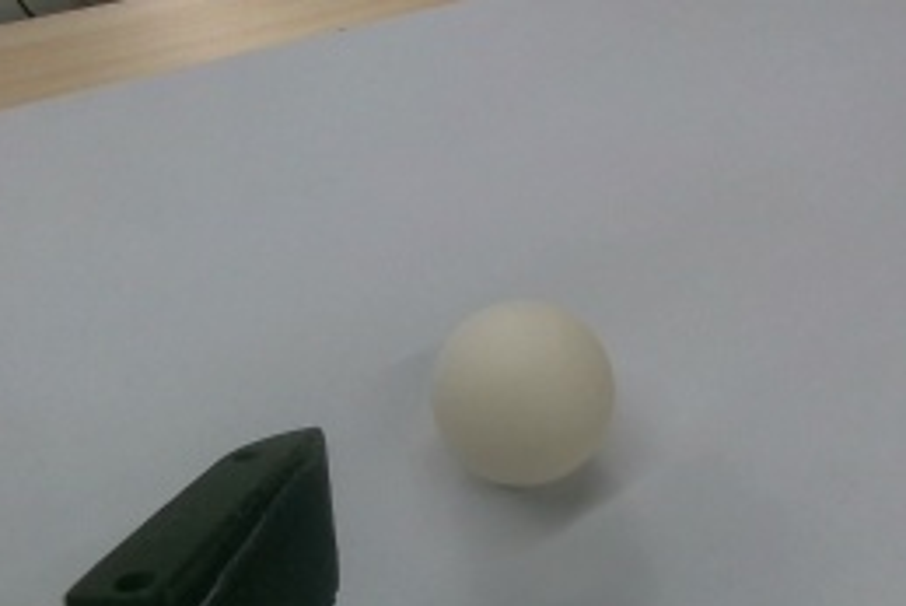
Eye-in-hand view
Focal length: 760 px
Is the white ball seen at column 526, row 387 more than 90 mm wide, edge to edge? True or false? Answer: False
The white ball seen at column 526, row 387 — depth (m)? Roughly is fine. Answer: Maybe 0.15 m.
